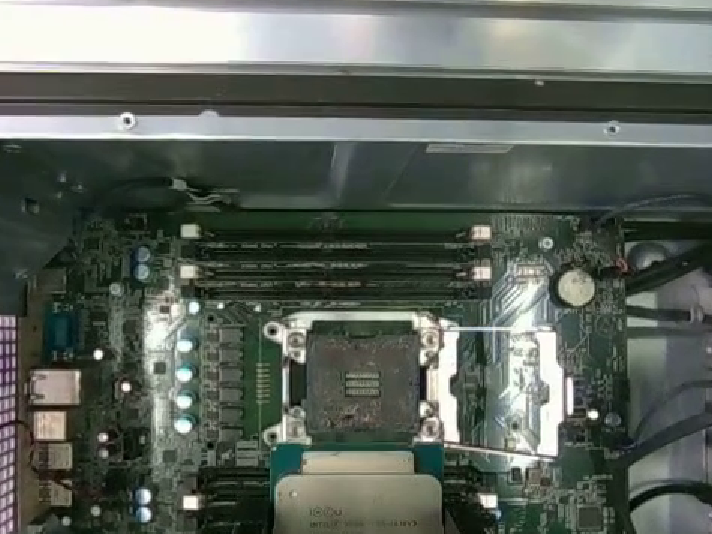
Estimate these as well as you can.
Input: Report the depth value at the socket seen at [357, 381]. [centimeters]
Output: I'd say 31.0 centimeters.
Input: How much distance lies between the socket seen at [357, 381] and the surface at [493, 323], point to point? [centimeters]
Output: Roughly 8.0 centimeters.
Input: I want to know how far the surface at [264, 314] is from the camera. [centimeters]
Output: Looks like 31.2 centimeters.
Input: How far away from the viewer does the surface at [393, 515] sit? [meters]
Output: The camera is 0.148 meters from the surface at [393, 515].
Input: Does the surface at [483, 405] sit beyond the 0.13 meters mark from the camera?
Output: Yes
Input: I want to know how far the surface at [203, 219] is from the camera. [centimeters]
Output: Its depth is about 31.2 centimeters.
